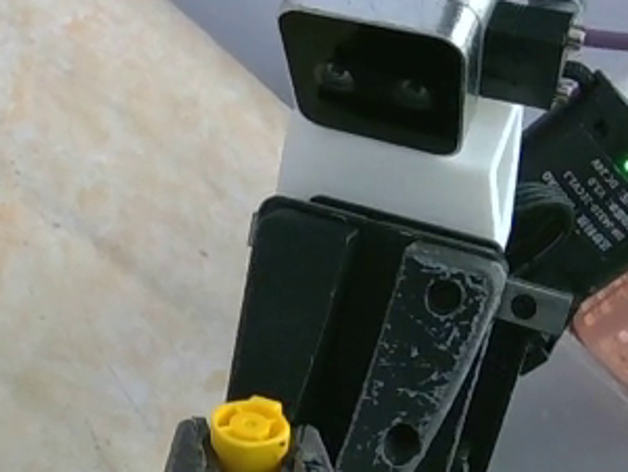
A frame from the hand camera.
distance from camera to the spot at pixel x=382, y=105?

~18.6 centimetres

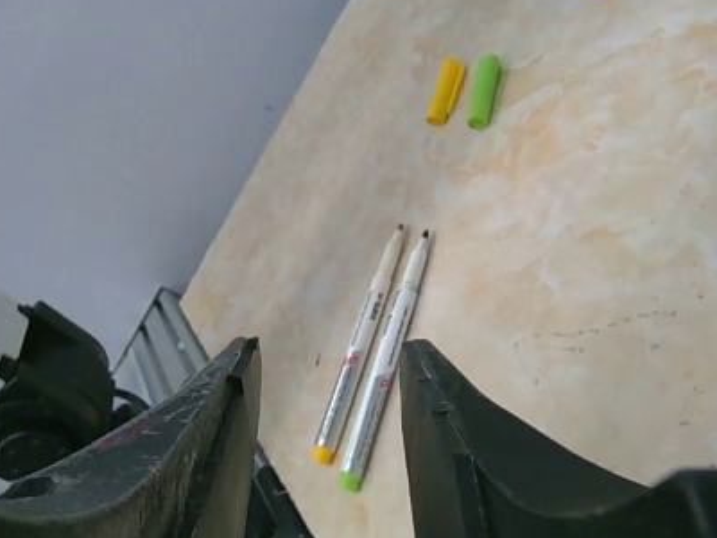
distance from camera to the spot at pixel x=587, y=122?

~30.5 centimetres

